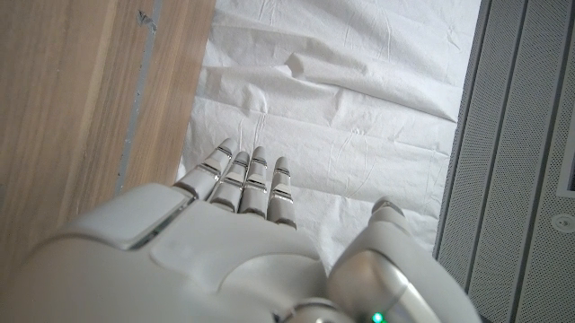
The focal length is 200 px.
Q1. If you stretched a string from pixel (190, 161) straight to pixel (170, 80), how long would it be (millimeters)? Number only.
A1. 213

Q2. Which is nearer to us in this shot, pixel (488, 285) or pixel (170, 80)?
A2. pixel (170, 80)

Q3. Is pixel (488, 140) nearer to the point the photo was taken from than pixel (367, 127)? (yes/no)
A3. No.

